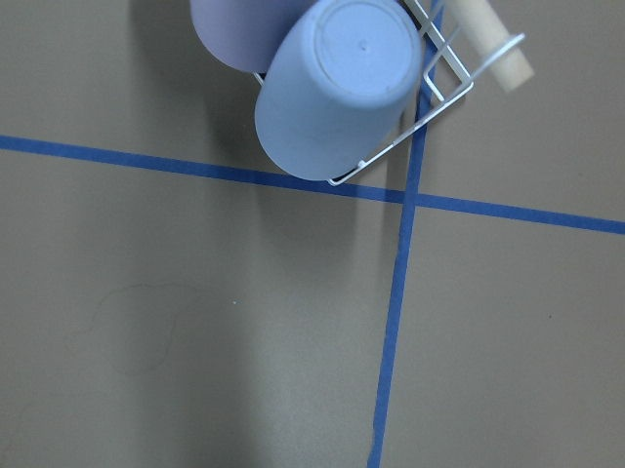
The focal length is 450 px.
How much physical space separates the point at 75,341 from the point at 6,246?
3.49 inches

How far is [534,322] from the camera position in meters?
0.361

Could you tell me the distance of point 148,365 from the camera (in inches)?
13.63

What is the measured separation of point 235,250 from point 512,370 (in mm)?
241

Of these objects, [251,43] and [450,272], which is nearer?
[251,43]

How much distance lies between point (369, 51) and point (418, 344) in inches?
9.56

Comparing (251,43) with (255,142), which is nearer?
(251,43)

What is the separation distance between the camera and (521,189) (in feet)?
1.175

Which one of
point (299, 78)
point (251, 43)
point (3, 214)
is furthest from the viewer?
point (3, 214)

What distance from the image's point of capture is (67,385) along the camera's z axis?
13.51 inches

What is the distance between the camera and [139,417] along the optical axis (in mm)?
347

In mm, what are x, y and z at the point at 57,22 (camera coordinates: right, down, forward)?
(-191, -157, 336)

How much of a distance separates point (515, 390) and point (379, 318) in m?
0.126

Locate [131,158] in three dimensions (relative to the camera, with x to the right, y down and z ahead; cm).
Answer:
(-13.7, -5.6, 34.1)

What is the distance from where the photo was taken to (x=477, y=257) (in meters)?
0.357

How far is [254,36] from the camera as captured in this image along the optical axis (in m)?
0.245

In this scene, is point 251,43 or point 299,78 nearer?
point 299,78

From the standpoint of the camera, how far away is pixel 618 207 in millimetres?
363

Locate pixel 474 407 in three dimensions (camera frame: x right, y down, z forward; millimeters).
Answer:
(129, 140, 361)

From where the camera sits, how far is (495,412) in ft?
1.187

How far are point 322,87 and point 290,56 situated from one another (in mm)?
25

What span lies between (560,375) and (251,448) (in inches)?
10.00

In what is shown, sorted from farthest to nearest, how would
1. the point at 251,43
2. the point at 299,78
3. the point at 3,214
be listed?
the point at 3,214 > the point at 251,43 > the point at 299,78
